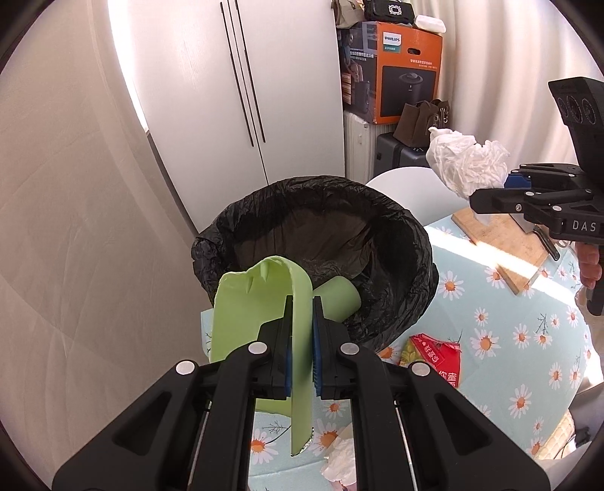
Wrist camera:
Given the held wrapper near [261, 305] and the bin liner near [321, 226], the farther one from the lens is the bin liner.
The vector from the spot at pixel [141, 335] to the held wrapper near [261, 305] has a length of 50.1 centimeters.
The depth of the spot at pixel [199, 122] is 91.8 centimeters.
In the depth comparison of the spot at pixel [460, 94] and the spot at pixel [141, 335], the closer one is the spot at pixel [141, 335].
